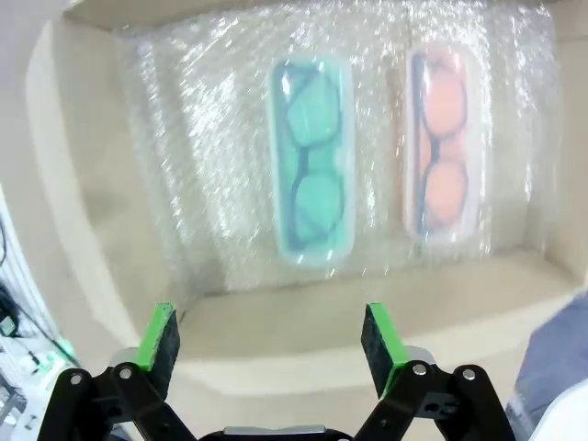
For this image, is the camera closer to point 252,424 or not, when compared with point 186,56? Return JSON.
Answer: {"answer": false}
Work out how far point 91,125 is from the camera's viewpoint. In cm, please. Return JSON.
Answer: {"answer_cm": 17.3}
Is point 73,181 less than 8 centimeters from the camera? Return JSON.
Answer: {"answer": false}
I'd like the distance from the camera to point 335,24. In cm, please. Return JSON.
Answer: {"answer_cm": 21.2}
